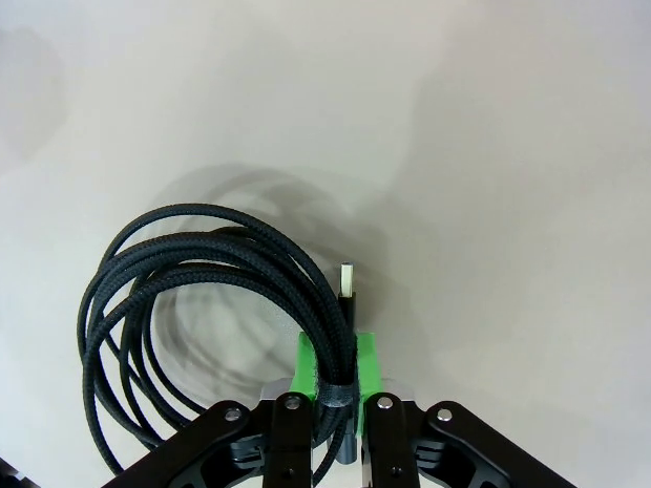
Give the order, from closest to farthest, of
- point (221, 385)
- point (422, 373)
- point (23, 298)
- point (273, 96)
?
point (273, 96) < point (422, 373) < point (221, 385) < point (23, 298)

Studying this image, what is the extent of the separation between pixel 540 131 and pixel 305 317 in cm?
11.1

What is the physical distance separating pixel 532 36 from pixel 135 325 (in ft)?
0.66

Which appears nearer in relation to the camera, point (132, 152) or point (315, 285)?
point (315, 285)

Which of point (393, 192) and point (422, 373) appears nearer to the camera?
point (393, 192)

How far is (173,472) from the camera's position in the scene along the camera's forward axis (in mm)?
75

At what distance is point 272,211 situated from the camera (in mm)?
155

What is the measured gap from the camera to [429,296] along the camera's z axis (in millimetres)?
153

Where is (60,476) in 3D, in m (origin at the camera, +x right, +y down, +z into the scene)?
(-0.312, 0.270, 0.304)

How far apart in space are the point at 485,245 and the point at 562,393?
0.09 meters

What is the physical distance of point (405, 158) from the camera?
139 mm

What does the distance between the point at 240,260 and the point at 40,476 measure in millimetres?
509

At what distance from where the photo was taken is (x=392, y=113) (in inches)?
5.31

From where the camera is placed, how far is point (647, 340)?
0.445ft

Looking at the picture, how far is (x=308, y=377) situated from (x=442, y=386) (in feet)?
0.27

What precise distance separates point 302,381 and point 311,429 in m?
0.02

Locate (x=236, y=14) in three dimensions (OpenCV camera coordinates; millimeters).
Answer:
(-36, -94, 134)

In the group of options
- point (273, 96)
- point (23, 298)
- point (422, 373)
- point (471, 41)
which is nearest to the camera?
point (471, 41)

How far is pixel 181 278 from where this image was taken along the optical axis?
127 mm

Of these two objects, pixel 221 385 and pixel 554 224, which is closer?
pixel 554 224

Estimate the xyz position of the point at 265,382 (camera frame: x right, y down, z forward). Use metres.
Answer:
(-0.031, 0.070, 0.183)

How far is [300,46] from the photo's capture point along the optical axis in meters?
0.13

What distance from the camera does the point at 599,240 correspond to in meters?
0.13
